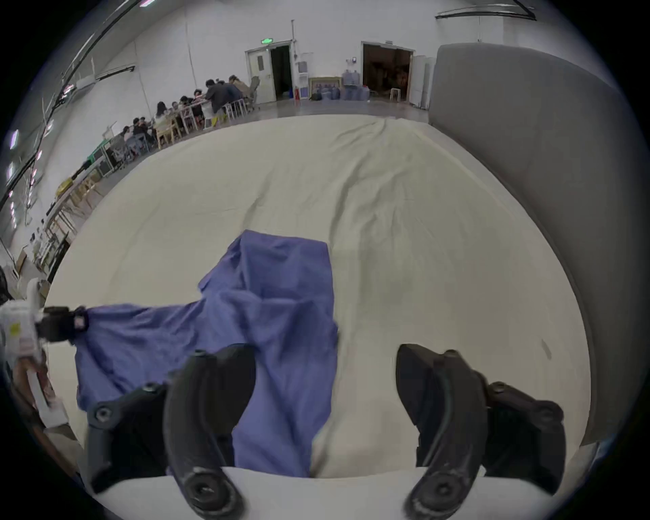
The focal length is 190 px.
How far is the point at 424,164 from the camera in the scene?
17.09 inches

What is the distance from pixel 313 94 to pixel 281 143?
19.028 feet

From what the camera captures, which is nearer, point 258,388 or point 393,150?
point 258,388

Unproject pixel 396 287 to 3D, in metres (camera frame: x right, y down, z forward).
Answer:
(0.090, 0.035, 0.228)

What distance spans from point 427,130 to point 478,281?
820 millimetres

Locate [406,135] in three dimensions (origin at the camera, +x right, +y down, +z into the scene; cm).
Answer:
(31.2, -47.6, 59.5)

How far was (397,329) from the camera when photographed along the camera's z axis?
197 millimetres

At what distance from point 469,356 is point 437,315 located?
0.067 metres

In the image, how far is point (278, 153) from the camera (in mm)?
491

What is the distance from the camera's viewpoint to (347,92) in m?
4.074

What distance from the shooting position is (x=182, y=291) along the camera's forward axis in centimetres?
23.2

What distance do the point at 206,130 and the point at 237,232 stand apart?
4897mm

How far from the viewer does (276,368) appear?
172 mm

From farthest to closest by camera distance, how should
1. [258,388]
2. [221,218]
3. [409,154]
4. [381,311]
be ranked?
1. [409,154]
2. [221,218]
3. [381,311]
4. [258,388]

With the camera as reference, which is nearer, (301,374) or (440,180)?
(301,374)

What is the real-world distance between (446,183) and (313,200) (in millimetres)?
323

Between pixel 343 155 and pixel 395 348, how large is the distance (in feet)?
1.507

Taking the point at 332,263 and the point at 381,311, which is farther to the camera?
the point at 332,263

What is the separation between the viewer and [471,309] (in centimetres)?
20.1

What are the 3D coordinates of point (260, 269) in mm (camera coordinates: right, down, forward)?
(-85, 12, 243)

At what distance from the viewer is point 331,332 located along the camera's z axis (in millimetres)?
198

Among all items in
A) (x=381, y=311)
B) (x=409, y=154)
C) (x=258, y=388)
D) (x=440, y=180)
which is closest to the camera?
(x=258, y=388)

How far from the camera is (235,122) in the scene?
3.283 meters
